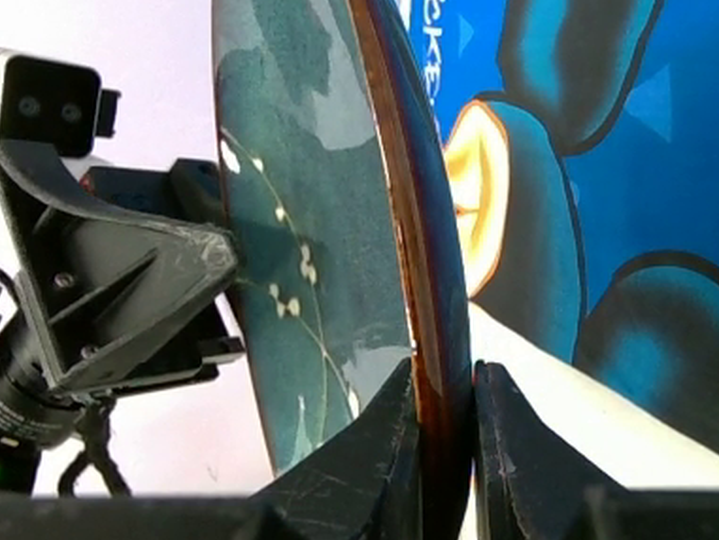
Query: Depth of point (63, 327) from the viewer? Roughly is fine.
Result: 27 centimetres
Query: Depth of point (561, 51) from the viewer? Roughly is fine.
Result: 39 centimetres
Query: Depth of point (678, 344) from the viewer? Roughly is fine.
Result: 29 centimetres
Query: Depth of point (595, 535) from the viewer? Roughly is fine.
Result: 4 centimetres
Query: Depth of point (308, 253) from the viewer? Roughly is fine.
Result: 24 centimetres
